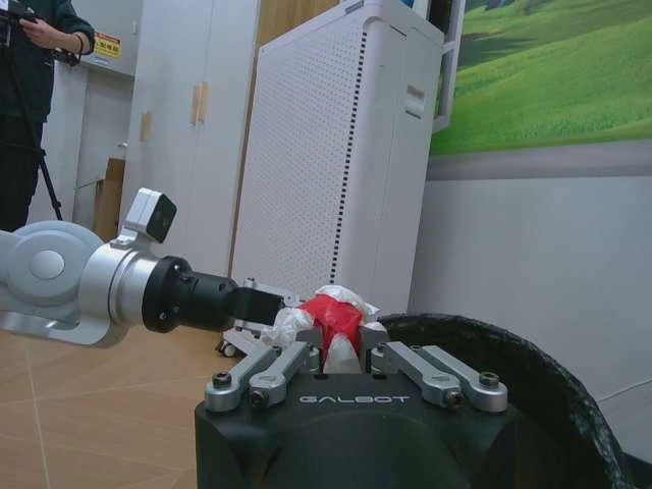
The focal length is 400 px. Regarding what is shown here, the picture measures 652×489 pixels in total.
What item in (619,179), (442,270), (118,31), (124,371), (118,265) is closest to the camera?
(118,265)

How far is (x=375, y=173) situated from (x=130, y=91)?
2566 mm

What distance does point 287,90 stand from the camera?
3.899ft

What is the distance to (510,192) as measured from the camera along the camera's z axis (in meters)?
1.142

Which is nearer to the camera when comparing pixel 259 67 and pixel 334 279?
pixel 334 279

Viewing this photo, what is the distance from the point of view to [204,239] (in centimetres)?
155.0

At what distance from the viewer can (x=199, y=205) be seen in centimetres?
160.8

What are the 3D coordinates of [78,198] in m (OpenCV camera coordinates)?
(-1.635, -0.336, 2.682)

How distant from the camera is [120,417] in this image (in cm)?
89.6

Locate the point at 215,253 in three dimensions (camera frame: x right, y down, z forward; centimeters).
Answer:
(-38.4, 2.0, 146.2)

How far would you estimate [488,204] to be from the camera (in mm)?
1192

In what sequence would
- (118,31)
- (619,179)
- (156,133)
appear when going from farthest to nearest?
(118,31) > (156,133) > (619,179)

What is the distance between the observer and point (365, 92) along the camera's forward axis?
37.44 inches

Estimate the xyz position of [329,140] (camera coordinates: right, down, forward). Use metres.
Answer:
(0.024, -0.275, 1.016)

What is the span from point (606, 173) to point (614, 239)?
0.535ft

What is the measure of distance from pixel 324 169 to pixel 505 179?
0.547 m

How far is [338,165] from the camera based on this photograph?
0.980 metres

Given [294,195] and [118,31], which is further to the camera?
[118,31]

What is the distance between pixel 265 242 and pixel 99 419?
61.6cm

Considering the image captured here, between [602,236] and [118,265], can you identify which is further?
[602,236]

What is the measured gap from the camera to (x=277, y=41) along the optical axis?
1.253m

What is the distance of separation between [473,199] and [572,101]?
1.175 feet

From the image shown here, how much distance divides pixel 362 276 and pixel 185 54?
1.487 meters
